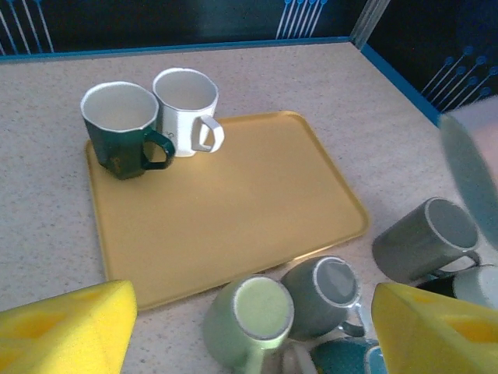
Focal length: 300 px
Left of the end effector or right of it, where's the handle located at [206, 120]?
left
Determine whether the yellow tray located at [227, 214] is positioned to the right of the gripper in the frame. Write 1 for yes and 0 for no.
0
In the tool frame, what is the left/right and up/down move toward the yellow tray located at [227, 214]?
37 millimeters to the left, 157 millimeters down
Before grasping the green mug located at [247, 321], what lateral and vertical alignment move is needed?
4 millimeters to the left, 147 millimeters down
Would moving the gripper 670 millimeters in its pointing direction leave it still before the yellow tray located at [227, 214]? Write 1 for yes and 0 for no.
0
